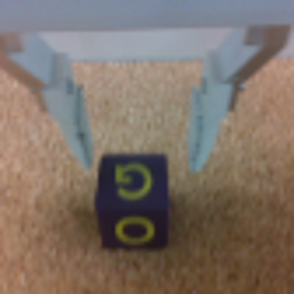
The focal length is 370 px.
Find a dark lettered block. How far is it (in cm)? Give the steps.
Location: (131, 204)
Edges: (131, 155), (131, 246)
Apparent size = 246 - 155 = 91 px
True size ≈ 4.6 cm
Distance from the camera = focal length · true size / apparent size = 370 · 4.6 / 91 = 18.7 cm
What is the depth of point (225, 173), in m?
0.228
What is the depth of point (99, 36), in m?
0.299
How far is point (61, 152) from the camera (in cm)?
24.2
